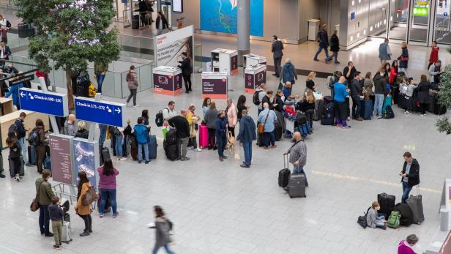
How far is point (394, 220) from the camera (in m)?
15.039
